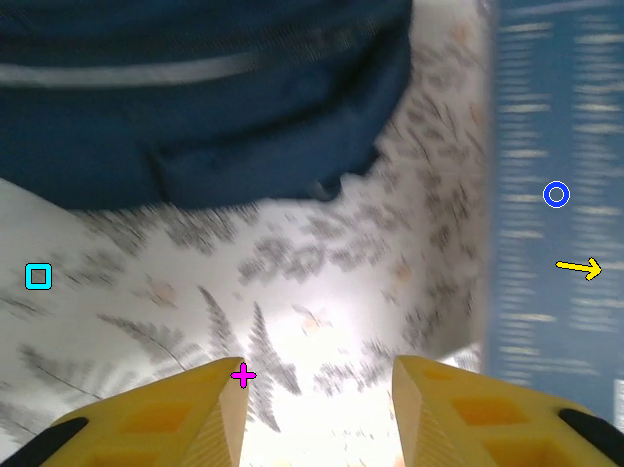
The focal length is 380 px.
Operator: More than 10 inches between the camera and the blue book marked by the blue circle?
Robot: no
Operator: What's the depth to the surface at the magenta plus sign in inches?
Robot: 3.5
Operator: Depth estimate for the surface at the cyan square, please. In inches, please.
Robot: 6.2
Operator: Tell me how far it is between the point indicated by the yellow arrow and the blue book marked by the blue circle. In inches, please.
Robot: 1.3
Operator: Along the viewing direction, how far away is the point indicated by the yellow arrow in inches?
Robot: 5.5
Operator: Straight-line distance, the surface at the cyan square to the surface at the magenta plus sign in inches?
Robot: 4.8
